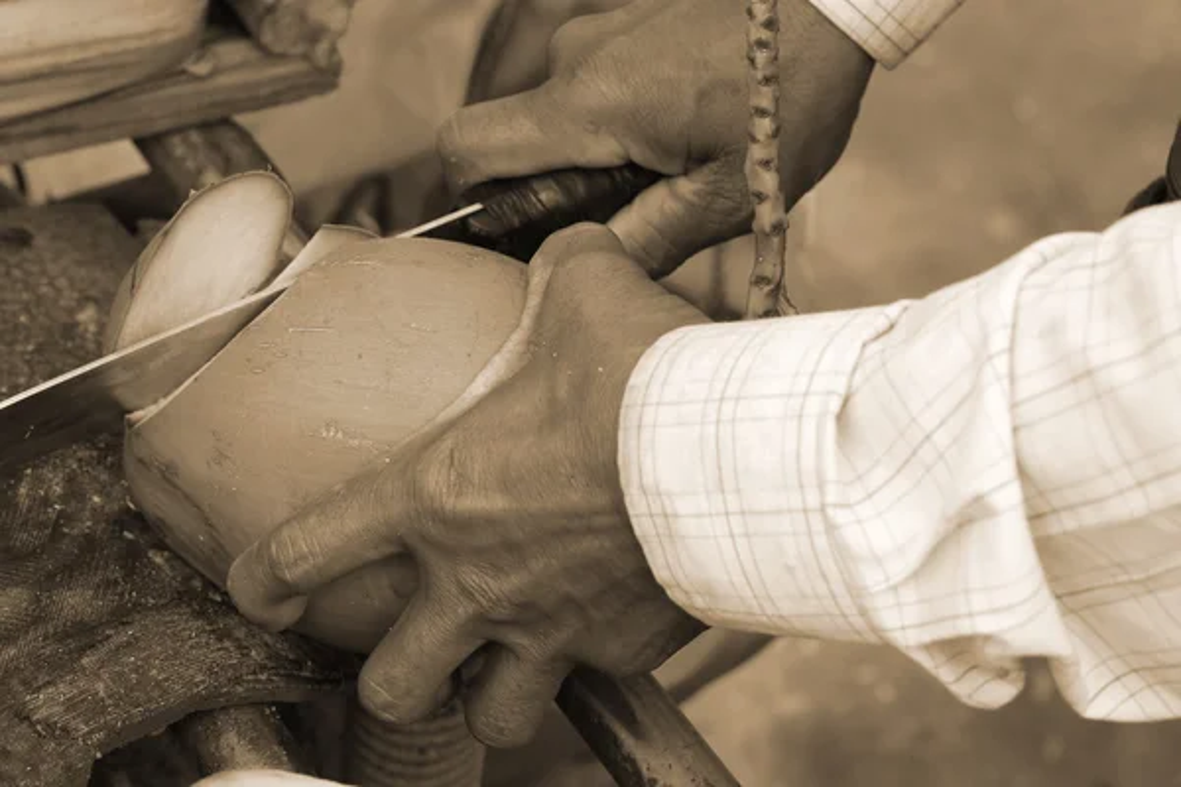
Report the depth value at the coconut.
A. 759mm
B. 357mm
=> A
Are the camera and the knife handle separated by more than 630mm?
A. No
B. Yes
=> B
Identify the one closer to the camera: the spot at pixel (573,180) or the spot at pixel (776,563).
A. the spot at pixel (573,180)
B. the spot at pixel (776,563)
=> B
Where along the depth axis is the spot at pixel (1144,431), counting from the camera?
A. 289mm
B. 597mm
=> B
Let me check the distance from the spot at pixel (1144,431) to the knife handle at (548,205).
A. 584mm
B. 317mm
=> B
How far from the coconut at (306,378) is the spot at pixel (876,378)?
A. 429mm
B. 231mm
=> B
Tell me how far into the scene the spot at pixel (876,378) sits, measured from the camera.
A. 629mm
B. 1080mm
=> A
